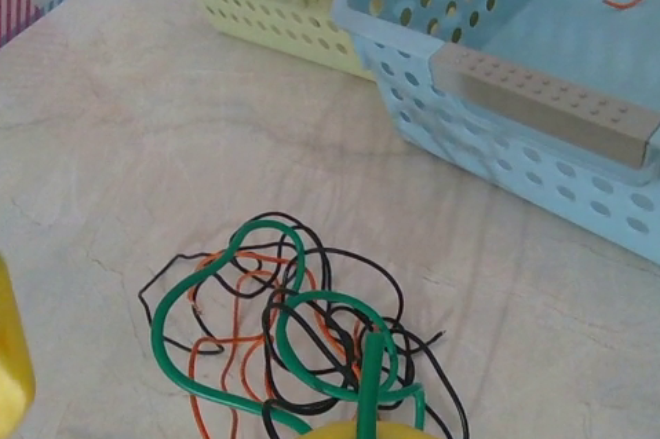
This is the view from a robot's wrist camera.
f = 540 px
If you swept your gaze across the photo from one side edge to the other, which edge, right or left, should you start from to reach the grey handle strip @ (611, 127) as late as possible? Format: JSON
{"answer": "left"}
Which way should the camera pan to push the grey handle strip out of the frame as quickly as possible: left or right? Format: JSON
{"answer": "left"}
